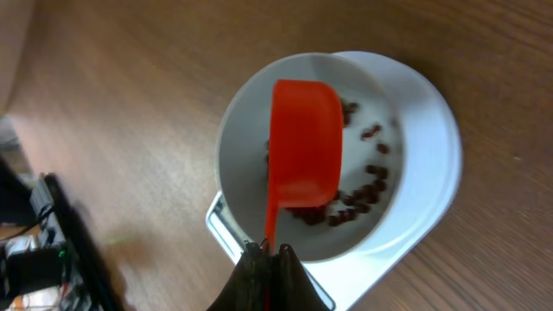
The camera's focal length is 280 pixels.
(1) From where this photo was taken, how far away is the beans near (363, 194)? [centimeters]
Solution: ~18.0 centimeters.
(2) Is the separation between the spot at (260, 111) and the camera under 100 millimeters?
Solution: No.
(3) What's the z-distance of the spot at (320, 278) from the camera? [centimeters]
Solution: ~21.4 centimeters.
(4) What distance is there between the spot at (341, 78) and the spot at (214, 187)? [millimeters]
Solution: ~197 millimeters.
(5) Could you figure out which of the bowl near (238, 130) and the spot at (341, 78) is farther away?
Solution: The bowl near (238, 130).
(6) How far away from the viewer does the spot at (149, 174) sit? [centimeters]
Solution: ~37.9 centimeters.
